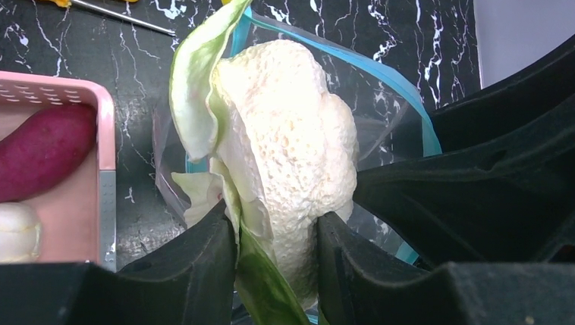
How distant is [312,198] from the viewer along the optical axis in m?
0.111

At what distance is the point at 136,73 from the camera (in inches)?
12.79

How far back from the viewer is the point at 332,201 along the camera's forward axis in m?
0.116

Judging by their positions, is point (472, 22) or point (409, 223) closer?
point (409, 223)

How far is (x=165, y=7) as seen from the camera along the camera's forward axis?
33.9 centimetres

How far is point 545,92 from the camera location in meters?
0.124

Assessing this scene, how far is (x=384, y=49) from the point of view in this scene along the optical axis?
0.485m

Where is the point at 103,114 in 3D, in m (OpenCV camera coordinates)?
(-0.135, -0.036, 0.237)

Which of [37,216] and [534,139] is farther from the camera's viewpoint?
[37,216]

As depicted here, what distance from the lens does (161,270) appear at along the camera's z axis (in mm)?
68

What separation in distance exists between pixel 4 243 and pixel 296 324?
0.803ft

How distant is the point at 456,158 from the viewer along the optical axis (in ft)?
0.369

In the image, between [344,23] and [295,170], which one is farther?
[344,23]

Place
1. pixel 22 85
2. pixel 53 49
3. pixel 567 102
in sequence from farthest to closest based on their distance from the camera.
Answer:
pixel 53 49 > pixel 22 85 > pixel 567 102

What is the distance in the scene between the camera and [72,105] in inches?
10.44

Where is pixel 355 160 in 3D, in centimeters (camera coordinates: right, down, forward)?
(2.7, -0.1, 13.0)

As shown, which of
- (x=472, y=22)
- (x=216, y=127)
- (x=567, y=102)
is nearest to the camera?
(x=567, y=102)

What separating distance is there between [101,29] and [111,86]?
0.054 m

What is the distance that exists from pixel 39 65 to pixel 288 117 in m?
0.293

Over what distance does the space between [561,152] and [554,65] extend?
0.192 feet

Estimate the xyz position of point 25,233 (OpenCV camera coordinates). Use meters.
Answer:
(-0.200, 0.055, 0.243)

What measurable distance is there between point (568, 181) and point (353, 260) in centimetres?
5.9

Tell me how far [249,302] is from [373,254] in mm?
59
